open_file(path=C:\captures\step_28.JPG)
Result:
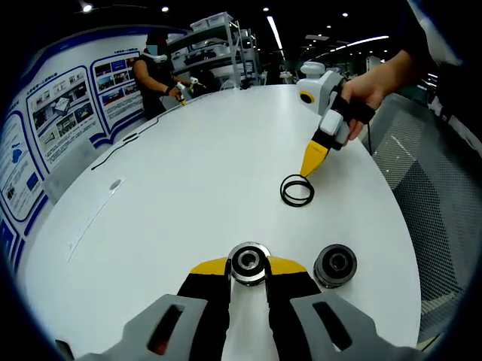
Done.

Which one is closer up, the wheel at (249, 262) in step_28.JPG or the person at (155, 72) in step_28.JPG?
The wheel
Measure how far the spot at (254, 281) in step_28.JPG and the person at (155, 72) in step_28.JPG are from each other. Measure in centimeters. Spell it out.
One hundred fifty-two centimetres
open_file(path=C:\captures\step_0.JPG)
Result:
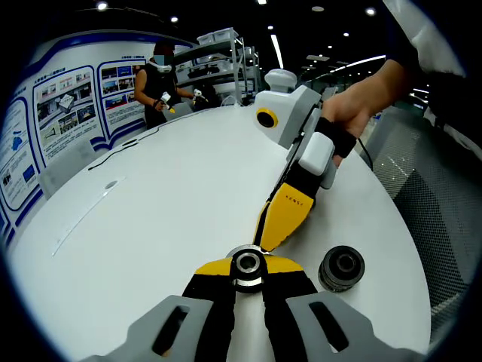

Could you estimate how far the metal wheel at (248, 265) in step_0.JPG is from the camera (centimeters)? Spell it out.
Twelve centimetres
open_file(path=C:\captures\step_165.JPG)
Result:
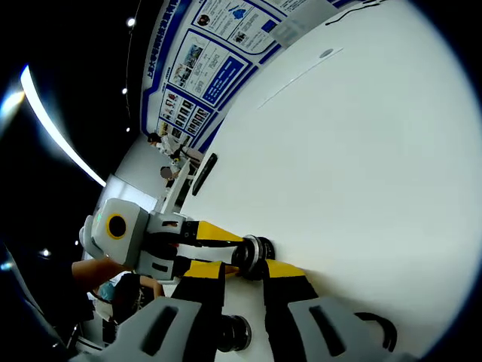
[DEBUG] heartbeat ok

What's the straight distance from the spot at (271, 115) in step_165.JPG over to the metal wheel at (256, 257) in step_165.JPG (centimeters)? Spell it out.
Twenty-eight centimetres
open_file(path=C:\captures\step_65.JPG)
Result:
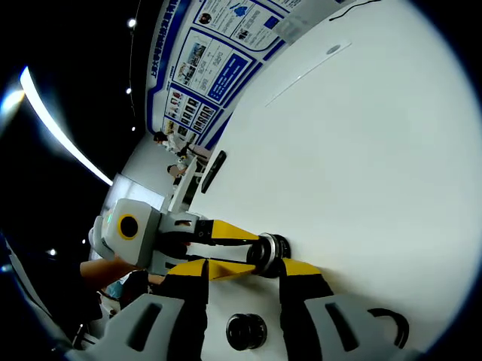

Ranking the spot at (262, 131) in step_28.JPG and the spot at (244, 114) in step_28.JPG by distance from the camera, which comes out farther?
The spot at (244, 114) in step_28.JPG
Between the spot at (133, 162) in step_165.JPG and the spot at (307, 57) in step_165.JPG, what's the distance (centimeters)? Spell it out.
Four hundred fifty-two centimetres
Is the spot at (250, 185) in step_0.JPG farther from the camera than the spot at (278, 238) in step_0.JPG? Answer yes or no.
Yes
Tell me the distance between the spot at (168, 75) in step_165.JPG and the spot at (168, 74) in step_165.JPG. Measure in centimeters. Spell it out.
Three centimetres
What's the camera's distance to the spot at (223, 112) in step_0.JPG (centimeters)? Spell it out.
One hundred six centimetres
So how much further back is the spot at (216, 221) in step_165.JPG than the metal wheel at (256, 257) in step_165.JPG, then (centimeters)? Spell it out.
Fifteen centimetres
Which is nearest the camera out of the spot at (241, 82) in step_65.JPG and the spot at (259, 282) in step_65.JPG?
The spot at (259, 282) in step_65.JPG
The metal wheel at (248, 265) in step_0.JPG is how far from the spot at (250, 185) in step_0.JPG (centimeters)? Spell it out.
Fourteen centimetres
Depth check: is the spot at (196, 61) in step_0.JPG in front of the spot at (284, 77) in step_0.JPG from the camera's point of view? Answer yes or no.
No
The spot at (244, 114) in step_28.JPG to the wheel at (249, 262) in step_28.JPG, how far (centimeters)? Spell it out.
Fifty-two centimetres
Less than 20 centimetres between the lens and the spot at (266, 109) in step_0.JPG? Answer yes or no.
Yes
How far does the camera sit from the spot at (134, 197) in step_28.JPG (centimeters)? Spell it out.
Twenty-seven centimetres
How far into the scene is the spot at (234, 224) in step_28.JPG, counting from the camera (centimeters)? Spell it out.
Nineteen centimetres
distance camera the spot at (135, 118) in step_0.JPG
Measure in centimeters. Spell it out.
One hundred seventy-seven centimetres
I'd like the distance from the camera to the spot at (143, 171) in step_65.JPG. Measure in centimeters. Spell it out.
Three hundred sixty-four centimetres
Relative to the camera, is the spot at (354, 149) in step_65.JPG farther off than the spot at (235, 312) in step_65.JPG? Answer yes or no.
No
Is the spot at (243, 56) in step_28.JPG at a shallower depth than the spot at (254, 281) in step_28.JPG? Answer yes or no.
No
